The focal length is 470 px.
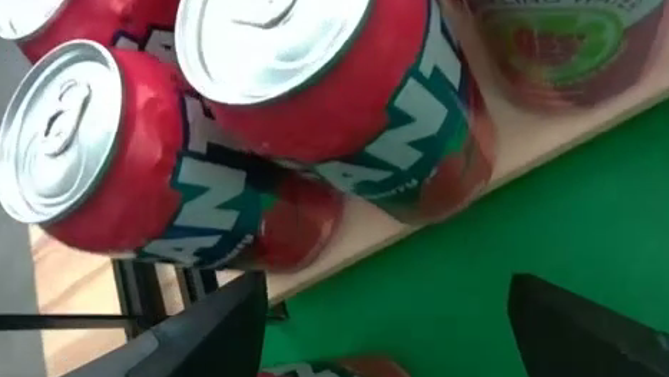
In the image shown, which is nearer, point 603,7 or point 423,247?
point 603,7

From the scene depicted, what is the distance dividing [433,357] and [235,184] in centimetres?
14.1

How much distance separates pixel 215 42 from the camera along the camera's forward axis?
109 millimetres

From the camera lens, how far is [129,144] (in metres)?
0.121

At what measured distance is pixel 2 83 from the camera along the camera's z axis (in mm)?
2248

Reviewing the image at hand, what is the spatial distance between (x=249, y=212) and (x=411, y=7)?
0.089 metres

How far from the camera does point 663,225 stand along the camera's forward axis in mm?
196

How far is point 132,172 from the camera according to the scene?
123mm

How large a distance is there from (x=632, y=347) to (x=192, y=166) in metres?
0.112

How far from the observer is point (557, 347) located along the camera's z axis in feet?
0.270

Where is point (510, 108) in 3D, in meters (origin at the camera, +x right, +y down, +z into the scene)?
(0.073, -0.033, 0.193)

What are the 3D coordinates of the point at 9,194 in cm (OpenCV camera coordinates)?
(-9.2, 0.2, 13.3)

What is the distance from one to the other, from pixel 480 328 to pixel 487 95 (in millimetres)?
110

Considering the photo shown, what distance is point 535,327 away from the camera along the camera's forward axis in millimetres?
90

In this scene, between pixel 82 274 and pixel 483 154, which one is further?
pixel 82 274

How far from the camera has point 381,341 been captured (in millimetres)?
241

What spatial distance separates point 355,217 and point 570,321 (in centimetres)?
14.2

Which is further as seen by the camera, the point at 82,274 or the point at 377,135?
the point at 82,274

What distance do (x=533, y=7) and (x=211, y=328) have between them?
109 mm

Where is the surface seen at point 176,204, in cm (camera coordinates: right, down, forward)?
(-4.5, 0.5, 13.4)

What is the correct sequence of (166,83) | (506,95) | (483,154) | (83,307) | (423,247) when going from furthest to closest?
(83,307), (423,247), (506,95), (483,154), (166,83)

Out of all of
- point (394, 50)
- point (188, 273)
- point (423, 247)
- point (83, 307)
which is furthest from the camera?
point (83, 307)

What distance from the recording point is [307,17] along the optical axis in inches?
3.89
